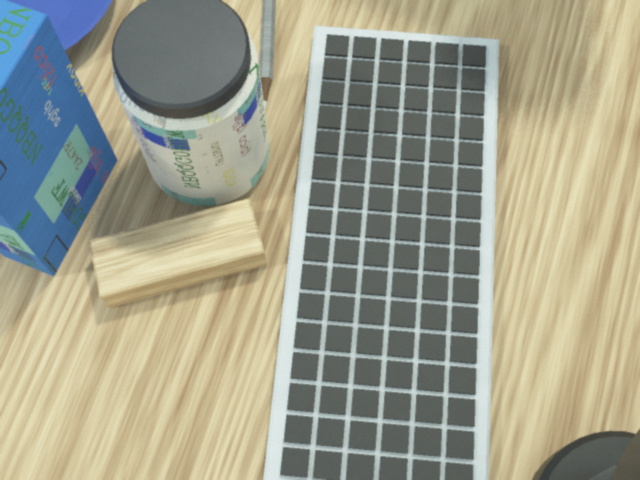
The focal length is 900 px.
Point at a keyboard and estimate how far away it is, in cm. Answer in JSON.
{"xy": [390, 263], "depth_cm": 57.0}
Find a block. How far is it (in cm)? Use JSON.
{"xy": [177, 253], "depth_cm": 56.1}
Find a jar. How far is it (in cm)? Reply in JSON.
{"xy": [193, 98], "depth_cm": 48.2}
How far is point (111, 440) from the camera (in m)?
0.545
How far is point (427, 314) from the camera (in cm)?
55.4
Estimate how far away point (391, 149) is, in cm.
59.6
